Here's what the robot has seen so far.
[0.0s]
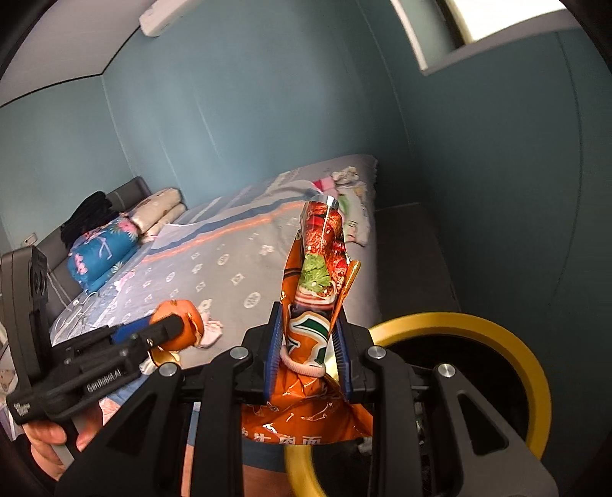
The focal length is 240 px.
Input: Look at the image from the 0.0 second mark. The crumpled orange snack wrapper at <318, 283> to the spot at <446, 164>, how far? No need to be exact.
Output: 83 cm
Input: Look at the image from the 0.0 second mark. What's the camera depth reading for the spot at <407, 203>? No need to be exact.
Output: 167 cm
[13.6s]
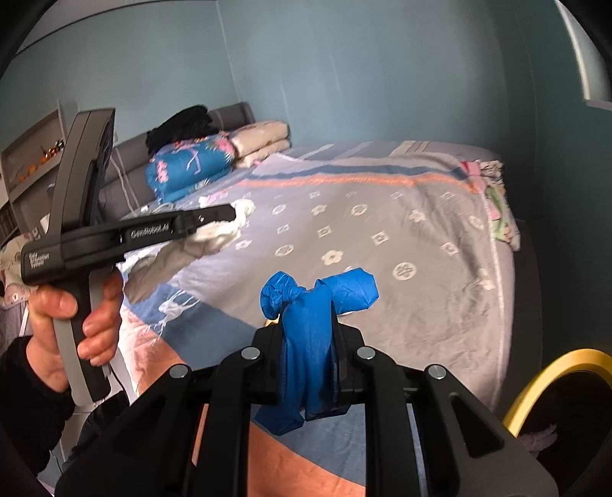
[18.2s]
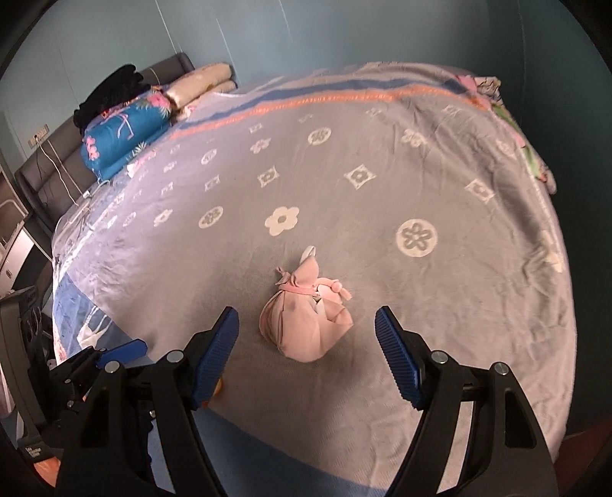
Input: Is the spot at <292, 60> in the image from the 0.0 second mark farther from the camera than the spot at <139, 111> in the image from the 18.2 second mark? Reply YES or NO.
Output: YES
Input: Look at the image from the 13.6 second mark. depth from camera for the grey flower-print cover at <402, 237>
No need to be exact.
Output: 49 cm
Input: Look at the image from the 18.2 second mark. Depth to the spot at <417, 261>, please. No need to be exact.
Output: 20 cm
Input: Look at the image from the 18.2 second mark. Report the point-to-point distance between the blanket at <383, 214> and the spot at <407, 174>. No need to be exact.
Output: 8 cm
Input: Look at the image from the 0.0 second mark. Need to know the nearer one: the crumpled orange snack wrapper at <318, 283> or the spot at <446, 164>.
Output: the crumpled orange snack wrapper at <318, 283>
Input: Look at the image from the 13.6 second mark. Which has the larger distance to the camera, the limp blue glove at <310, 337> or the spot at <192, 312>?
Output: the spot at <192, 312>
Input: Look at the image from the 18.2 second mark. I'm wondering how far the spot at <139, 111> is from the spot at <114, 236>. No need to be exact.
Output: 104 cm
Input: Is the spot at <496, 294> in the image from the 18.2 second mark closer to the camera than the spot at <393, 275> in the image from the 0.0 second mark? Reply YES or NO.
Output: YES
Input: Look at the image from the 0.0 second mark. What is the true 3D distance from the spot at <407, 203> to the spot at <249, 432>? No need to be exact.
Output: 182 cm
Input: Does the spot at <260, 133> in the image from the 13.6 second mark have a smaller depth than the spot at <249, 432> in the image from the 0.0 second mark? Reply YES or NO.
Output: NO
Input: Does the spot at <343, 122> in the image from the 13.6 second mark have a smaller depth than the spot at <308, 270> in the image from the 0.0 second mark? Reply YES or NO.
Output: NO
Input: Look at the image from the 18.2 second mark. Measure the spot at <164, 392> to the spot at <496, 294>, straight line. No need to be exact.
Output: 23 cm
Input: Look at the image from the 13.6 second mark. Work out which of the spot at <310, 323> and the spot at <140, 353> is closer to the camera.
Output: the spot at <310, 323>
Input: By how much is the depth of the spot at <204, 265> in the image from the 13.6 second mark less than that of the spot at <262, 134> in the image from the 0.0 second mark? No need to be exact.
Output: 103 cm
